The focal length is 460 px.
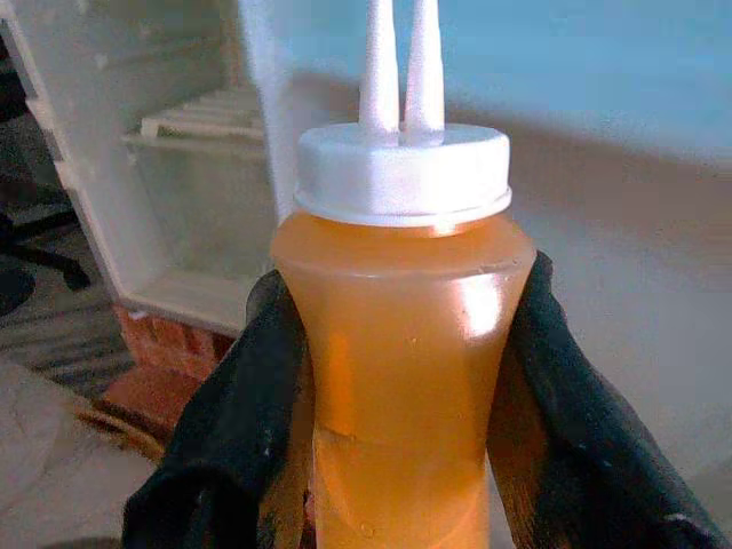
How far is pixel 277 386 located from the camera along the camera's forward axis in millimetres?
60

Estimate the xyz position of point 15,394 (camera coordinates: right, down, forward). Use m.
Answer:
(-0.663, 0.233, 0.868)

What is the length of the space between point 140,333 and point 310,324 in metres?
0.803

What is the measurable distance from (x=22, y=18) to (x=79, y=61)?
65 millimetres

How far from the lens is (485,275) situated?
0.065 meters

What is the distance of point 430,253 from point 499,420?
0.032 m

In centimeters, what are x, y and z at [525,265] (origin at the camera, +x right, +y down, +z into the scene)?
(2.4, -0.1, 7.0)

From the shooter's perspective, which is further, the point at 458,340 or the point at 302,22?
the point at 302,22

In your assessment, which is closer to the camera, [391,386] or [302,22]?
[391,386]

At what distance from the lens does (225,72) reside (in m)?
0.762

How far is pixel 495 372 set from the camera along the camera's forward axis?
0.074m

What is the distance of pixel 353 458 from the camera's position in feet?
0.267

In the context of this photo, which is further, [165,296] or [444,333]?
[165,296]

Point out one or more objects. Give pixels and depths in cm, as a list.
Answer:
- white cap [403, 170]: 6.1 cm
- squeeze bottle [400, 379]: 7.0 cm

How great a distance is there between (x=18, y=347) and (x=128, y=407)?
0.411 meters

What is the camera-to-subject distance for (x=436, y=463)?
7.9 cm

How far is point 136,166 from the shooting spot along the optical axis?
65.2 cm

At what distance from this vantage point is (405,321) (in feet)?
0.214
